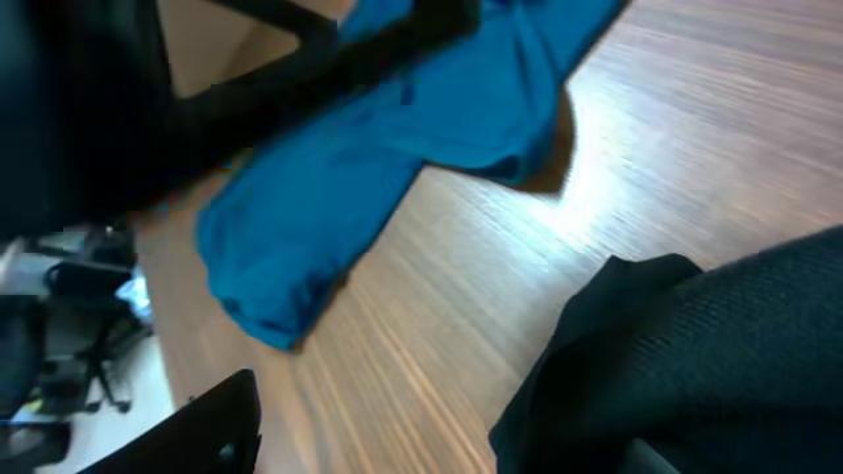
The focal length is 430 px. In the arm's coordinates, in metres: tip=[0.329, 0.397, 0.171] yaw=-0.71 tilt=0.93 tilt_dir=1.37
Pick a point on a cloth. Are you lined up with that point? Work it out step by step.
Cloth: pixel (461, 113)
Spot straight below the gripper: (595, 393)
Error right in the picture ≈ -0.070 m
Error up in the picture ≈ 0.204 m
Picture right, in the arm's axes = (cos(yaw), sin(yaw)) = (cos(-0.71), sin(-0.71)) = (0.758, -0.652)
Picture up, in the arm's axes = (-sin(yaw), cos(yaw)) = (0.652, 0.758)
Move = error right * picture right + error up * picture up = -0.070 * (0.758, -0.652) + 0.204 * (0.652, 0.758) = (0.080, 0.200) m
Target = tip + move = (0.329, 0.397) + (0.080, 0.200) = (0.409, 0.597) m
Distance to move = sqrt(0.080^2 + 0.200^2) = 0.215 m
Lined up (within 0.02 m)? 0.215 >= 0.02, so no
